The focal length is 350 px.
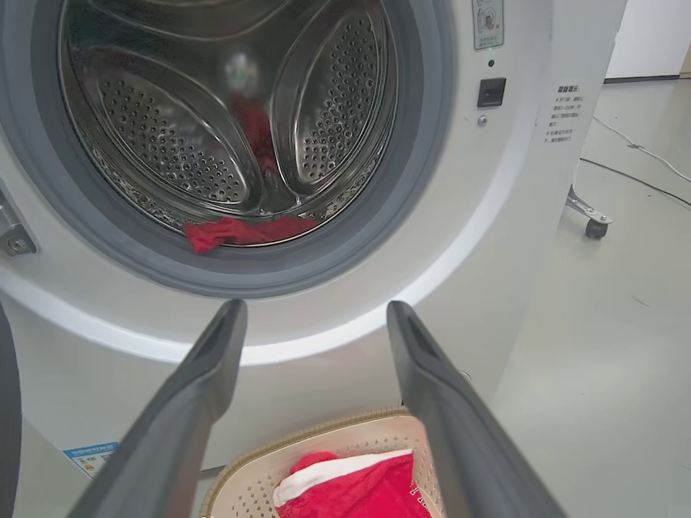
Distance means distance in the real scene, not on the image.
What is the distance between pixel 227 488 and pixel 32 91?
369 millimetres

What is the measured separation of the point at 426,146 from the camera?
284 mm

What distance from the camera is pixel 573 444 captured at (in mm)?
500

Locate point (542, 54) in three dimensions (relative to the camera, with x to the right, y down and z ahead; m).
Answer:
(0.141, -0.147, 0.255)

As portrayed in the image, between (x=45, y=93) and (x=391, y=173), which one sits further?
(x=391, y=173)

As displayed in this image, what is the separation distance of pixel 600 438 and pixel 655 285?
459mm

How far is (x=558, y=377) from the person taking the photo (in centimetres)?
59.3

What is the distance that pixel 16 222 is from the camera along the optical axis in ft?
0.77

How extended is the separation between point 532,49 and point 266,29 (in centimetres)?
36.2

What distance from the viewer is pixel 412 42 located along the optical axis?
0.802ft

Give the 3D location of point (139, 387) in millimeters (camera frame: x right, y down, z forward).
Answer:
(-204, 128, 334)

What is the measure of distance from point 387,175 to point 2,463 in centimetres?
34.7

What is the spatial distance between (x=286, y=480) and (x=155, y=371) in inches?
6.70

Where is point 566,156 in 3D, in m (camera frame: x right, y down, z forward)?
(0.185, -0.086, 0.305)

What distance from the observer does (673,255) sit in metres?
0.87

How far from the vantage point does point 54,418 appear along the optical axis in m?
0.33

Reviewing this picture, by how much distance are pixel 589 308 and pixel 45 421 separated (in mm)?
889

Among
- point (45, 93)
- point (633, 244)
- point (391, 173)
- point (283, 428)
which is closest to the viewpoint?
point (45, 93)

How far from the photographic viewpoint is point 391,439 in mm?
402

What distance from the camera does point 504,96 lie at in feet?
0.91

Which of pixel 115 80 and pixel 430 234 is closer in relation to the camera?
pixel 430 234

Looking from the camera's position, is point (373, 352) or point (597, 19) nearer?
point (597, 19)

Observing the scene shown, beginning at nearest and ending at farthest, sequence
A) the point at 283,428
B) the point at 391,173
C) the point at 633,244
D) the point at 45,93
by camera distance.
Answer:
1. the point at 45,93
2. the point at 391,173
3. the point at 283,428
4. the point at 633,244
